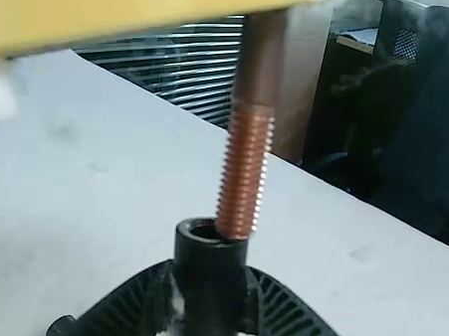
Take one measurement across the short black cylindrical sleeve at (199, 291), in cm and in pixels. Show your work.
Actual size: about 2.1 cm
Edge pixels: (171, 288), (247, 298)
Size in the image = sqrt((247 - 171)^2 + (298 - 288)^2) = 77 px
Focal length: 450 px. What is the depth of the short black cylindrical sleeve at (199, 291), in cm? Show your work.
Depth = focal length * actual size / size in the image = 450 * 2.1 / 77 = 12.3 cm
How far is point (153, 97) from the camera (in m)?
0.59
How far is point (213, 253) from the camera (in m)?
0.12
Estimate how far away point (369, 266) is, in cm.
37.0
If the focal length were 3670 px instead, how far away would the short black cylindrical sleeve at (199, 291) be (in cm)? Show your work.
Depth = focal length * actual size / size in the image = 3670 * 2.1 / 77 = 100.1 cm
